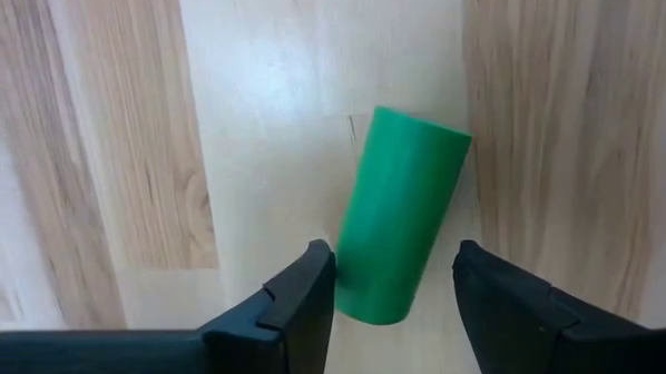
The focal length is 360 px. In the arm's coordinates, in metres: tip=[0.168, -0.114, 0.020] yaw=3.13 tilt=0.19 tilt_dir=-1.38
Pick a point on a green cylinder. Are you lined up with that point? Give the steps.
Green cylinder: pixel (399, 214)
Where the gripper would land: (393, 259)
Error right in the picture ≈ 0.001 m
Error up in the picture ≈ 0.016 m
Picture right, in the arm's axes = (cos(yaw), sin(yaw)) = (cos(3.13), sin(3.13)) = (-1.000, 0.012)
Picture up, in the arm's axes = (-sin(yaw), cos(yaw)) = (-0.012, -1.000)
Move = error right × picture right + error up × picture up = 0.001 × (-1.000, 0.012) + 0.016 × (-0.012, -1.000) = (-0.001, -0.016) m
Target = tip + move = (0.168, -0.114) + (-0.001, -0.016) = (0.167, -0.130) m
Distance to move = √((-0.001)² + (-0.016)²) = 0.016 m
Lined up (within 0.02 m)? 0.016 < 0.02, so yes
